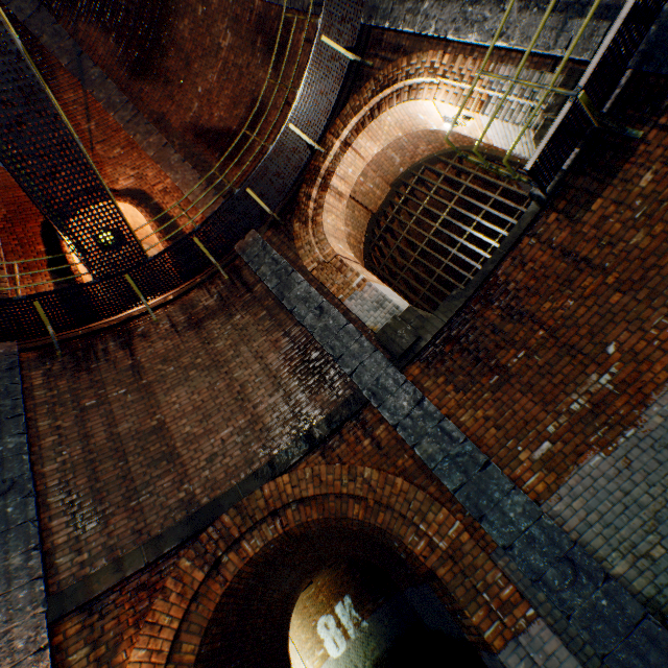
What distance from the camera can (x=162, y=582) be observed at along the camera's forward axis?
437 centimetres

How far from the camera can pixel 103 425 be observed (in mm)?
5824

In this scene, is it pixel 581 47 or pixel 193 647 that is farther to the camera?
pixel 581 47

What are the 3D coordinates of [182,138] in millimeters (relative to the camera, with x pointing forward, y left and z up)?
(9531, 4334, 5585)

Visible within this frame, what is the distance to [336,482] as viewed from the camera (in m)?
4.92

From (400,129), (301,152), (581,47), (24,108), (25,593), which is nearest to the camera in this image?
(25,593)

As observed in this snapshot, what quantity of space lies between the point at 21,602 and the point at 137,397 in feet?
10.1

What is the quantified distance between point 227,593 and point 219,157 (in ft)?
32.4

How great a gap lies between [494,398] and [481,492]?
1.29 meters

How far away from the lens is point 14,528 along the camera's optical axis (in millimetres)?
4363

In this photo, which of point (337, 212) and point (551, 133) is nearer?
point (551, 133)

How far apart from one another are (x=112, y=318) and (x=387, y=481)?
22.2 ft

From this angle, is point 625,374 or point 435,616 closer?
point 625,374

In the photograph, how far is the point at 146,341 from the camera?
23.5 ft

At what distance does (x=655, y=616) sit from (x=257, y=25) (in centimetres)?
1292

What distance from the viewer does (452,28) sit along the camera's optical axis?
5.40 metres

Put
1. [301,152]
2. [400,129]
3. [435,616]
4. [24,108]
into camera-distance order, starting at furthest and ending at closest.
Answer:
[435,616] → [301,152] → [400,129] → [24,108]

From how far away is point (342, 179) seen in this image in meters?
7.80

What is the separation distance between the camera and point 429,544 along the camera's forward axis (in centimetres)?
439

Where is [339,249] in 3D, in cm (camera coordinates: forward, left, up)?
(740, -13, 186)

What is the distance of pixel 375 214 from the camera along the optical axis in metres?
9.91

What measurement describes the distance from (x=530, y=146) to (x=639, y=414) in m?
4.23

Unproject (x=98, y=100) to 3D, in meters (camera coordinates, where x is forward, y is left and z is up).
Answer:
(9.23, 6.51, 6.45)
